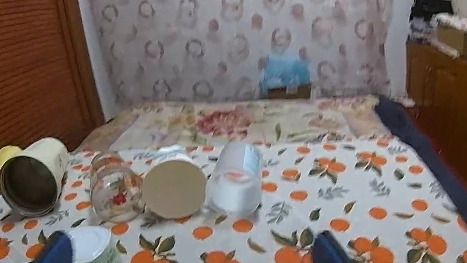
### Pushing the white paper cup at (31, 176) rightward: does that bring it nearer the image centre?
Yes.

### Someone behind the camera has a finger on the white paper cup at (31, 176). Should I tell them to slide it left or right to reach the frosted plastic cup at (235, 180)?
Right.

